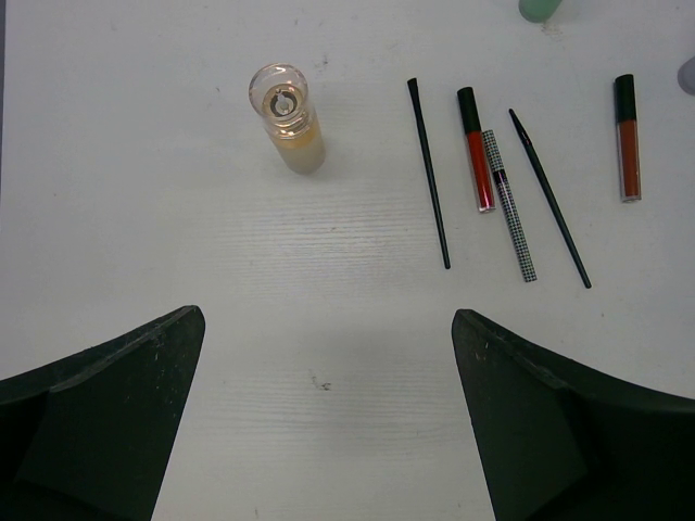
| real distance the spot at pixel <112, 479> to the spot at pixel <443, 352> | 0.285 m |
| the spot at pixel <424, 70> distance from lens | 0.358 m |
| camera-to-spot at pixel <414, 464> distance | 0.340 m |
| the spot at pixel <57, 29> camera distance | 0.372 m |
